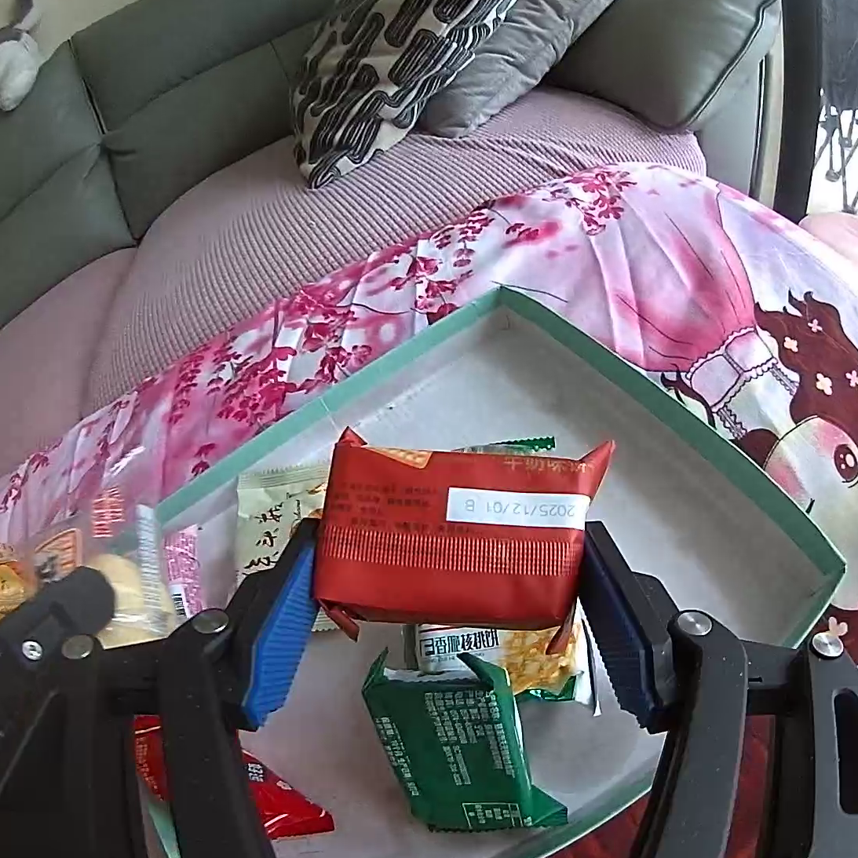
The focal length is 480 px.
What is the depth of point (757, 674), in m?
0.060
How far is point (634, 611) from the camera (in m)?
0.077
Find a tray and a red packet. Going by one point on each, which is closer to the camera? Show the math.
Tray: at (693, 513), depth ≈ 18.7 cm
Red packet: at (453, 538), depth ≈ 10.2 cm
Compare the depths: 10.2 < 18.7
Closer: red packet
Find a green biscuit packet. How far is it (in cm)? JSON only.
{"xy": [448, 730], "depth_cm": 11.1}
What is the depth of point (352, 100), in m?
0.451
